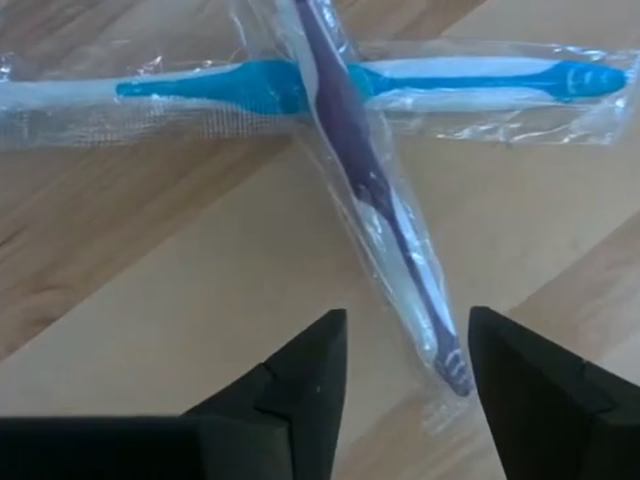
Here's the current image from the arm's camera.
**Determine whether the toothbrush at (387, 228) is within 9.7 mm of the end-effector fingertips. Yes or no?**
No

